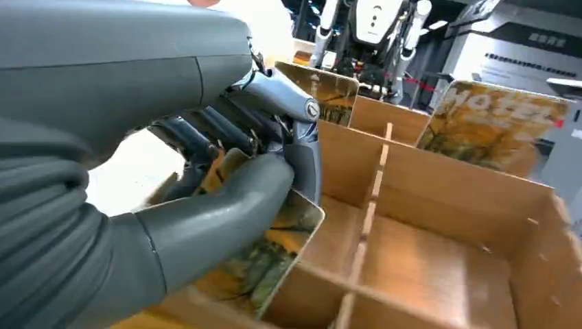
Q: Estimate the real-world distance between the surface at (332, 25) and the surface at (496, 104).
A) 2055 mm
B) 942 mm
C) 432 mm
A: A
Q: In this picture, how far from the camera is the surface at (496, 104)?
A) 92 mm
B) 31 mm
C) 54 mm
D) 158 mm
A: D
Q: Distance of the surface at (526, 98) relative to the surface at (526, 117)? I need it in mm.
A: 14 mm.
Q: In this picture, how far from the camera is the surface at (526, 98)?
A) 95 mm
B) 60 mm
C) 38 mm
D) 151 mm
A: D
